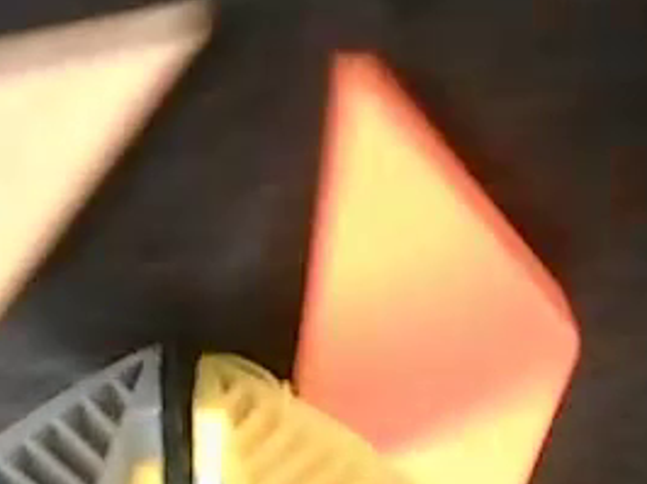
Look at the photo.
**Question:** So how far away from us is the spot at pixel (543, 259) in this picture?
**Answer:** Around 12.4 cm.

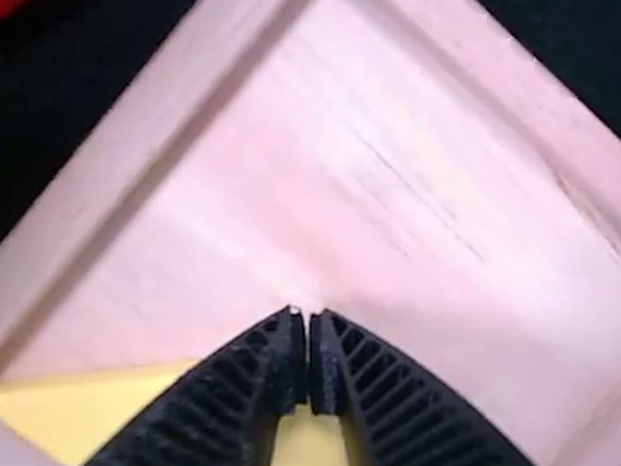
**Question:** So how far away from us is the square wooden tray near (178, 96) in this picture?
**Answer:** Around 12.2 cm.

